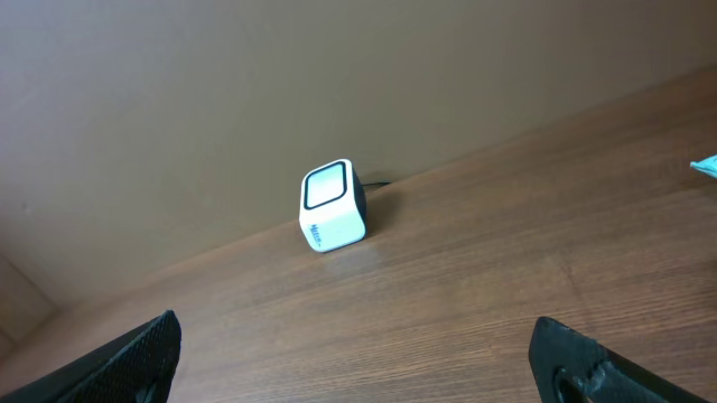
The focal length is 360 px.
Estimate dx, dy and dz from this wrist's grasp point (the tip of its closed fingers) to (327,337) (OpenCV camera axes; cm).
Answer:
(-2.8, 10.8, 28.2)

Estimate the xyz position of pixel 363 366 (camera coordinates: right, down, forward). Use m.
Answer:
(0.008, 0.148, 0.323)

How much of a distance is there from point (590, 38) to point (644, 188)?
0.257m

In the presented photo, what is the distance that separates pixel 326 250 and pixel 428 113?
26.4 centimetres

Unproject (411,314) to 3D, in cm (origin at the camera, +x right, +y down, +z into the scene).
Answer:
(5.5, 11.0, 35.1)

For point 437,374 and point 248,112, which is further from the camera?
point 248,112

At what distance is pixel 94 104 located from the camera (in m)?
0.635

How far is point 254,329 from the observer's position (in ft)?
1.465

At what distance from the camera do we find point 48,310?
879 millimetres

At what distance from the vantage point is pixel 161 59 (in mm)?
582

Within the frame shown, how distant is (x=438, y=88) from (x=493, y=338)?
0.384 metres

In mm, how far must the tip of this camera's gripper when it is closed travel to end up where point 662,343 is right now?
246

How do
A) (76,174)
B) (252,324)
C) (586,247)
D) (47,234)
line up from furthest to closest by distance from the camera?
1. (47,234)
2. (76,174)
3. (252,324)
4. (586,247)

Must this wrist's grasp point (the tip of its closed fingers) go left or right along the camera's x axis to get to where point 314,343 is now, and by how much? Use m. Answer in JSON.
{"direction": "left", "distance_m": 0.042}

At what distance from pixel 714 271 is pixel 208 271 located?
0.671m

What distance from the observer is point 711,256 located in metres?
0.264

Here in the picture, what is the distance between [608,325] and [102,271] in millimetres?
960

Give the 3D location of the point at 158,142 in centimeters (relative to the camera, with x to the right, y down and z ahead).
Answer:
(-35.7, -10.5, 65.6)

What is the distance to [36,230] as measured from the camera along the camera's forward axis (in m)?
0.797

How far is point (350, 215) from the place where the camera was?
0.498m

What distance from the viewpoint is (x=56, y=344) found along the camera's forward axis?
2.304 feet

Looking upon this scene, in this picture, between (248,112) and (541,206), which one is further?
(248,112)

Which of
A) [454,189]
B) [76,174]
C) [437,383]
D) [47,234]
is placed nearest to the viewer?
[437,383]

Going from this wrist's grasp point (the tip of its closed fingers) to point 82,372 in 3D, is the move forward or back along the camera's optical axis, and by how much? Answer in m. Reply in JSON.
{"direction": "back", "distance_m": 0.031}

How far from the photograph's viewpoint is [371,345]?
1.117ft

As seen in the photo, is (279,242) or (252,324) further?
(279,242)

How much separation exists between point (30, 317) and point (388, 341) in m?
0.956
